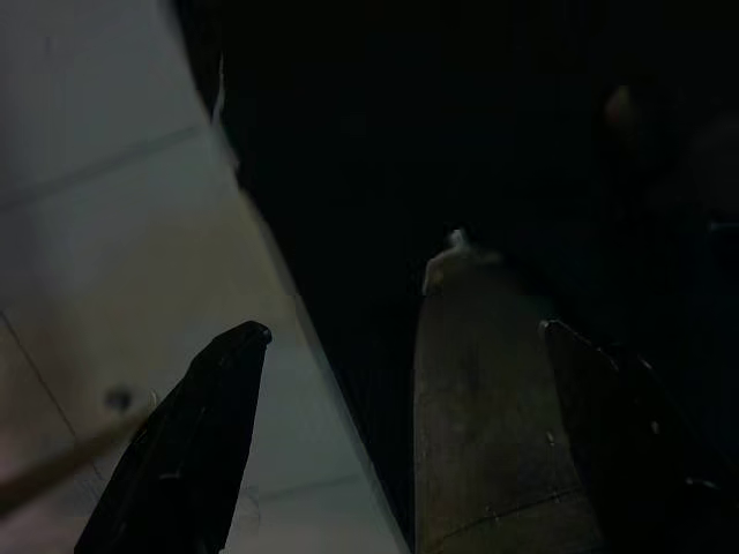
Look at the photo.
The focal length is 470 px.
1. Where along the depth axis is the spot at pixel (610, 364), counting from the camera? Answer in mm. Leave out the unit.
86
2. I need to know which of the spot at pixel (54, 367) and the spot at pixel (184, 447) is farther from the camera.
spot at pixel (54, 367)
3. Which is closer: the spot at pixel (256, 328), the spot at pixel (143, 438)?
spot at pixel (143, 438)
